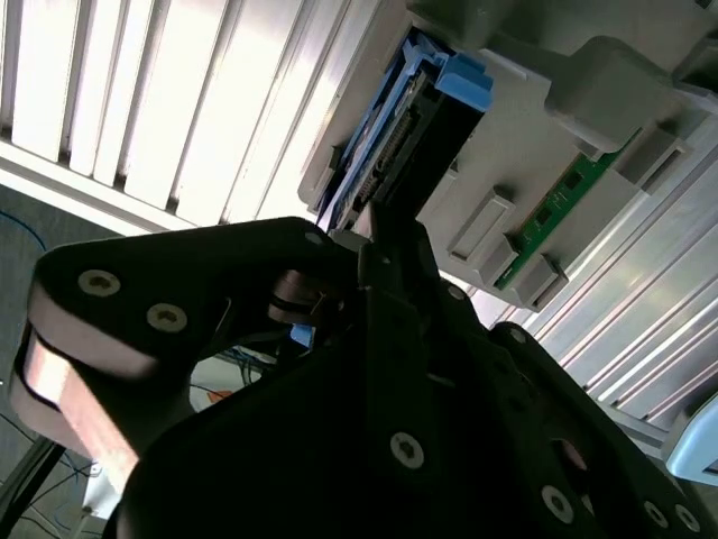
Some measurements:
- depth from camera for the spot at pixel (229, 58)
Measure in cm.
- It's roughly 27.1 centimeters from the lens.
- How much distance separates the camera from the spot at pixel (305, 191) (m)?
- Around 0.310 meters.
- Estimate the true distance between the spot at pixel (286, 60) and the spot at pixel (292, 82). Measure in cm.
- Somewhere around 1.3 centimeters.
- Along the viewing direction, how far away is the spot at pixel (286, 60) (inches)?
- About 10.6 inches.
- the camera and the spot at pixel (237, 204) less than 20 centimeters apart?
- No.
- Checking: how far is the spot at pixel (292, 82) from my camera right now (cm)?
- Approximately 27.7 centimeters.
